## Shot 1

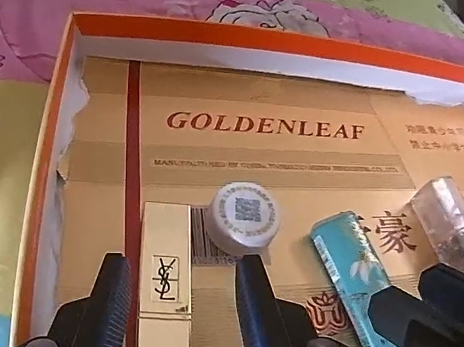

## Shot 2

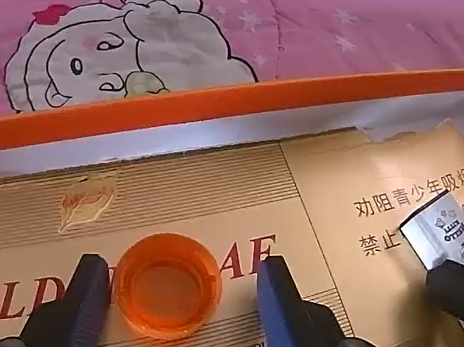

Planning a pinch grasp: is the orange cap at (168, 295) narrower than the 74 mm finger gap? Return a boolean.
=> True
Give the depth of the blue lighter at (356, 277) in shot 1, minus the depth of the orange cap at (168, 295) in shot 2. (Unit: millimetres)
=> 36 mm.
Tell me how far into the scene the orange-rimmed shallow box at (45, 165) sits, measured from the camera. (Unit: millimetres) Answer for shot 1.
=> 161 mm.
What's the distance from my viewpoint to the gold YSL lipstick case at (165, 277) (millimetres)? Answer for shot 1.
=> 144 mm.
